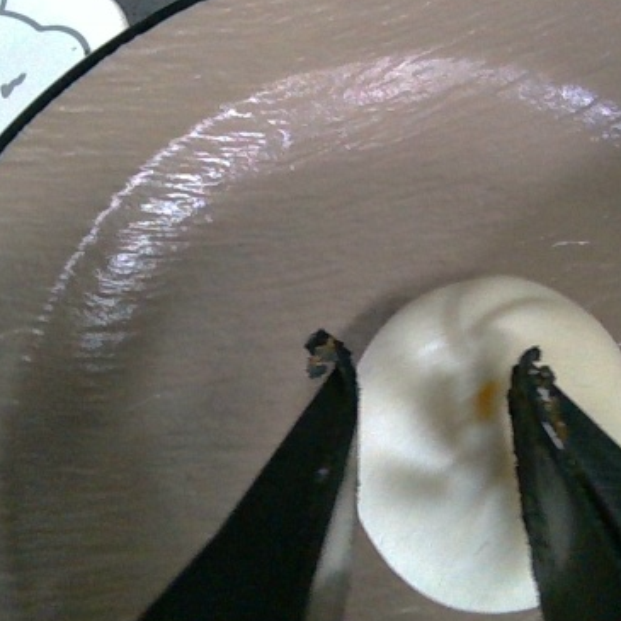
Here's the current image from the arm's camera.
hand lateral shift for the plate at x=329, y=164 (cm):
1.8 to the left
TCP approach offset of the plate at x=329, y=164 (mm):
84
